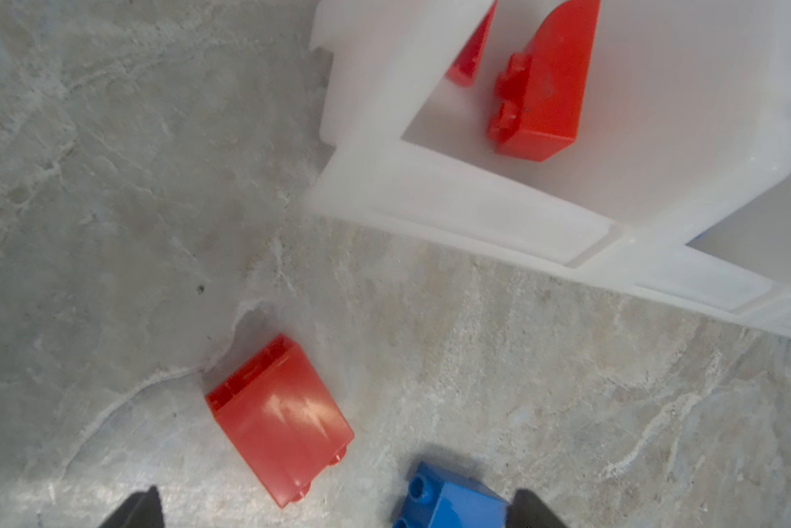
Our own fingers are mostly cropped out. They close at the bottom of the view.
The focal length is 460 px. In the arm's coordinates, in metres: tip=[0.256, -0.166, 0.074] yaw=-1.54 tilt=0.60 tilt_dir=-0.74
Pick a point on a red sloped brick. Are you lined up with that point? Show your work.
Red sloped brick: at (280, 416)
Spot straight below the gripper: (256, 424)
Offset right in the image ≈ 0.007 m
Offset up in the image ≈ 0.001 m
Image right, in the arm's axes = (cos(yaw), sin(yaw)) = (cos(-1.54), sin(-1.54)) = (0.031, -1.000)
Image up, in the arm's axes = (-sin(yaw), cos(yaw)) = (1.000, 0.031)
Move = offset right × image right + offset up × image up = 0.007 × (0.031, -1.000) + 0.001 × (1.000, 0.031) = (0.001, -0.007) m
Goal = tip + move = (0.256, -0.166) + (0.001, -0.007) = (0.257, -0.173) m
Length of the move = √(0.001² + (-0.007)²) = 0.007 m
Lined up (within 0.02 m)? 0.007 < 0.02, so yes
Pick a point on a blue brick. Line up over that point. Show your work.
Blue brick: at (451, 525)
Spot straight below the gripper: (256, 424)
Offset right in the image ≈ 0.075 m
Offset up in the image ≈ -0.050 m
Image right, in the arm's axes = (cos(yaw), sin(yaw)) = (cos(-1.54), sin(-1.54)) = (0.031, -1.000)
Image up, in the arm's axes = (-sin(yaw), cos(yaw)) = (1.000, 0.031)
Move = offset right × image right + offset up × image up = 0.075 × (0.031, -1.000) + (-0.050) × (1.000, 0.031) = (-0.048, -0.077) m
Goal = tip + move = (0.256, -0.166) + (-0.048, -0.077) = (0.208, -0.243) m
Length of the move = √((-0.048)² + (-0.077)²) = 0.091 m
Already lined up (within 0.02 m)? 0.091 ≥ 0.02, so no
